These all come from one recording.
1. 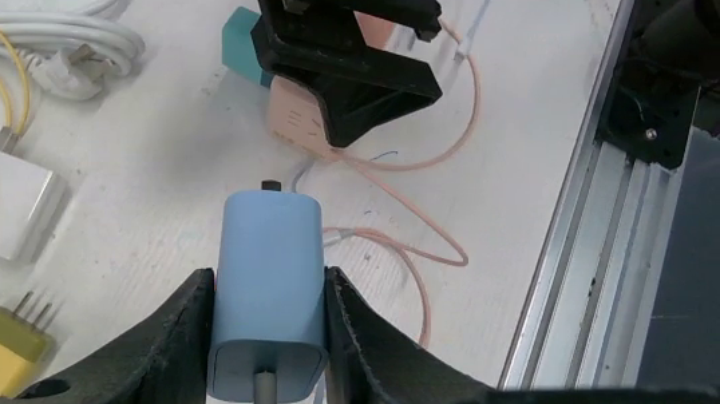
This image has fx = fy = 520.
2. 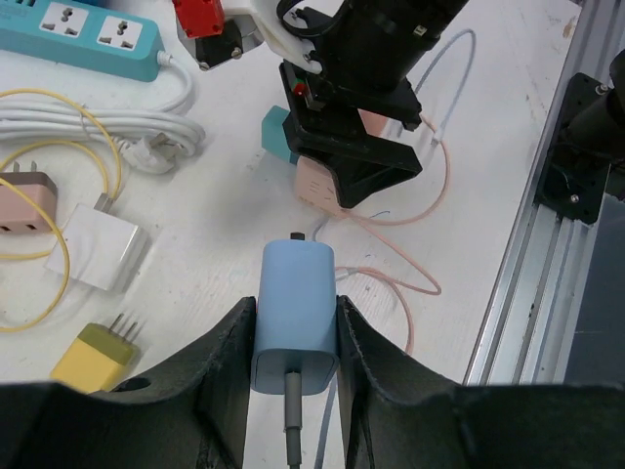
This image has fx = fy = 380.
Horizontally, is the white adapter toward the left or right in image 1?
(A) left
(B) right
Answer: A
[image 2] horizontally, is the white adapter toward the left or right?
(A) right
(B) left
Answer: B
